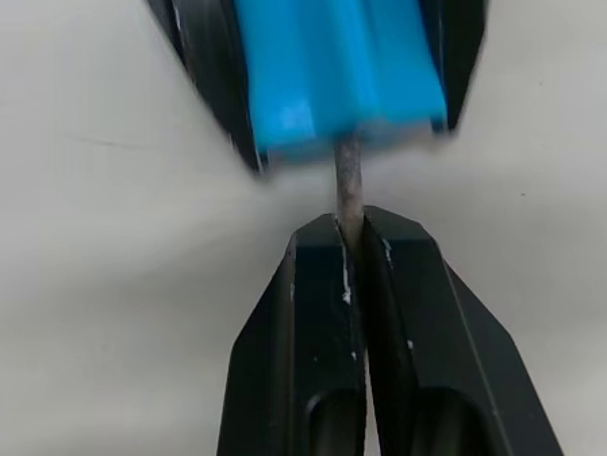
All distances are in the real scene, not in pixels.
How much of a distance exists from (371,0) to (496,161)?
4.1cm

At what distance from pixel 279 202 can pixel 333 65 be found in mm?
30

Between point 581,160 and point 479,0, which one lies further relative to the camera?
point 581,160

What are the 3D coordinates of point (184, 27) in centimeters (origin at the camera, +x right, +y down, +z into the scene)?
(-1.8, -3.1, 8.0)

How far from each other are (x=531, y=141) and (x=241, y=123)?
58 mm

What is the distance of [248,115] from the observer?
0.283ft

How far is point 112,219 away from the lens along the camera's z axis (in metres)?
0.099

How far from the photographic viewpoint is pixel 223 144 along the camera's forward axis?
102 millimetres

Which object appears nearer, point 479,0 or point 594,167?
point 479,0

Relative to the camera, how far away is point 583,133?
0.345 ft

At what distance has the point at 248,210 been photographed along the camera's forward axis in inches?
3.95

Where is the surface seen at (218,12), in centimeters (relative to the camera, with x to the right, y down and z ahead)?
(-1.3, -3.3, 7.9)

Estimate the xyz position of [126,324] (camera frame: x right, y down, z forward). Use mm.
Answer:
(-32, 17, 97)

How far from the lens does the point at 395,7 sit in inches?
3.34

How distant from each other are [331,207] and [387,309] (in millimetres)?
34

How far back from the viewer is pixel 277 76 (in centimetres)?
8.4

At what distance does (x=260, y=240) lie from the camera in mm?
99

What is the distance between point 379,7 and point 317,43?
0.013 meters

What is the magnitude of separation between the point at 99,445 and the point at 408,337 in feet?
0.203

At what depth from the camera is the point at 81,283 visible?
97mm
